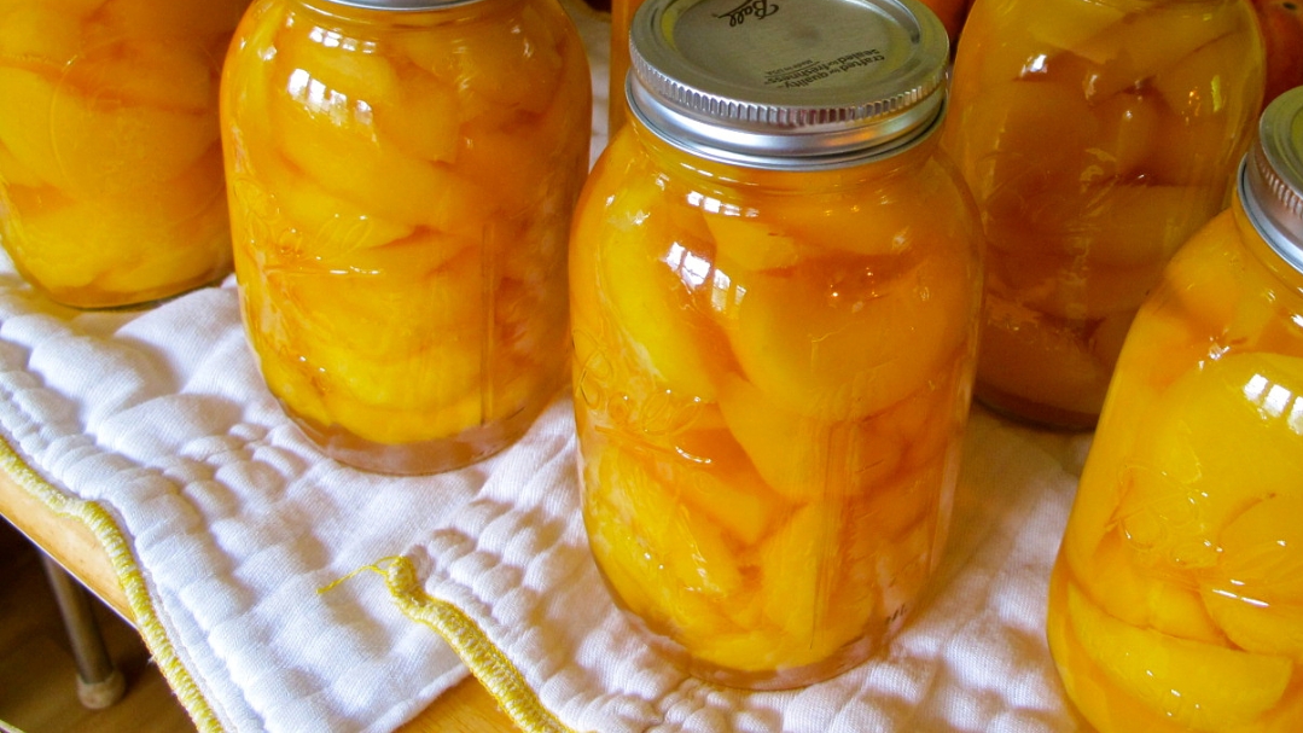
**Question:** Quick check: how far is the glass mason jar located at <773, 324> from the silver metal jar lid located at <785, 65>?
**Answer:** approximately 5.8 centimeters

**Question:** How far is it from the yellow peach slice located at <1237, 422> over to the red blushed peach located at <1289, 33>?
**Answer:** approximately 25.1 centimeters

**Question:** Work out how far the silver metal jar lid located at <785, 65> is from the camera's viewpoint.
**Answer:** approximately 44.4 centimeters

